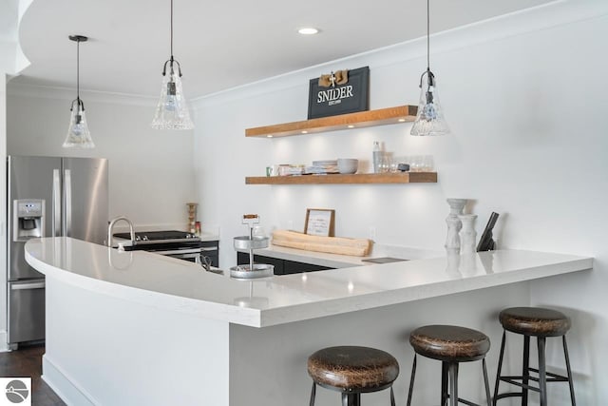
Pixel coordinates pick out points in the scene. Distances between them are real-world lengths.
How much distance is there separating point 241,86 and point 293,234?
1724 millimetres

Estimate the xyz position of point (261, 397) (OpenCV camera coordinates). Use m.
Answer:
(-0.17, 0.77, 2.22)

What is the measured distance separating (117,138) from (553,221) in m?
4.79

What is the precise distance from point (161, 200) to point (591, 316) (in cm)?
488

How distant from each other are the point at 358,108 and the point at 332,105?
1.00ft

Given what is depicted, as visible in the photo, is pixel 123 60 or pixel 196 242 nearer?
pixel 123 60

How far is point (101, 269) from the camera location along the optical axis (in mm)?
2711

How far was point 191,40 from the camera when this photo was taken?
402 cm

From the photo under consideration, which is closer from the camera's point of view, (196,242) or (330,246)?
(330,246)

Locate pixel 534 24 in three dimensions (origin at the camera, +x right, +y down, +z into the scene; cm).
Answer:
(140, -108, 339)

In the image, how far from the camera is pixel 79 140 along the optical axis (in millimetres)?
3887

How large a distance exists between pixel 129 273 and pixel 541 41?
2720 millimetres

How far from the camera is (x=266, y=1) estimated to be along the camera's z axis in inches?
125

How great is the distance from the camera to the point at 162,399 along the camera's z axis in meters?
2.53

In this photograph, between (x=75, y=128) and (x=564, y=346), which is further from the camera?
(x=75, y=128)

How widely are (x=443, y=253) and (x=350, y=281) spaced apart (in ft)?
5.82

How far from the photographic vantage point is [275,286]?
223cm

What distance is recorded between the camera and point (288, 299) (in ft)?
6.55

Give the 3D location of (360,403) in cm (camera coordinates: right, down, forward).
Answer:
(24, 84, 235)

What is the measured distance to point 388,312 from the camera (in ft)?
8.78

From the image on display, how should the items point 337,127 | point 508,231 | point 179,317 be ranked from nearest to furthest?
point 179,317 < point 508,231 < point 337,127

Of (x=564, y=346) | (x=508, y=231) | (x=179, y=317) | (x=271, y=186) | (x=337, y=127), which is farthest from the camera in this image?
(x=271, y=186)

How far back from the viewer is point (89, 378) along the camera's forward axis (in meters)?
3.34
